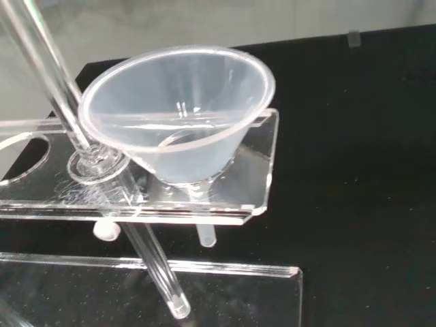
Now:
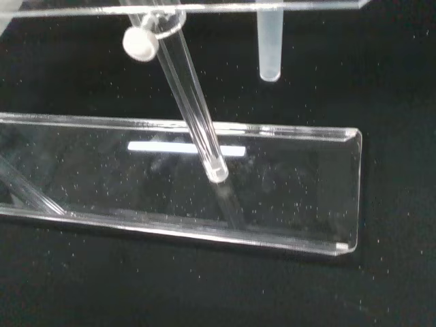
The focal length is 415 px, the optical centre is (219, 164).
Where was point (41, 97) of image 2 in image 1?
[34, 237]
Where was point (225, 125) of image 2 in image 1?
[189, 263]
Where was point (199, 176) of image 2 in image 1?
[165, 313]
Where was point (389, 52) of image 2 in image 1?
[325, 197]
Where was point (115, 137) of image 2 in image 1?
[94, 275]
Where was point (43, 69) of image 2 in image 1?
hidden
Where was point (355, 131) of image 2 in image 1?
[297, 269]
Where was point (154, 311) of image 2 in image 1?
out of view
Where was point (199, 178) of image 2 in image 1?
[165, 315]
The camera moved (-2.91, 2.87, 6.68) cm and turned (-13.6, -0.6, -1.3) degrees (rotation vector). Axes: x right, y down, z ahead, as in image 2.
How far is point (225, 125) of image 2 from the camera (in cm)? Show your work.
In image 1: (189, 263)
Lens distortion: small
Without the rotation = (189, 263) rotated by (13.6, 0.6, 1.3) degrees = (193, 162)
Parallax in y = 162 − 125 = 37 px
Pixels from centre = 162 − 164 = -2 px
Depth = (focal length × move down − pixels from centre × move ahead) ÷ parallax = (415 × 2.87 − (-2) × 6.68) ÷ 37 = (1191.05 − (-13.36)) ÷ 37 = 1204.41 ÷ 37 = 32.6 cm
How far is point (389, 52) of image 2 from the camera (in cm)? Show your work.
In image 1: (325, 197)
Lens distortion: small
Without the rotation = (325, 197) rotated by (13.6, 0.6, 1.3) degrees = (331, 100)
Parallax in x = 331 − 389 = -58 px
Pixels from centre = 331 − 219 = 112 px
Depth = (focal length × move right − pixels from centre × move ahead) ÷ parallax = (415 × (-2.91) − 112 × 6.68) ÷ (-58) = (-1207.65 − 748.16) ÷ (-58) = -1955.81 ÷ (-58) = 33.7 cm
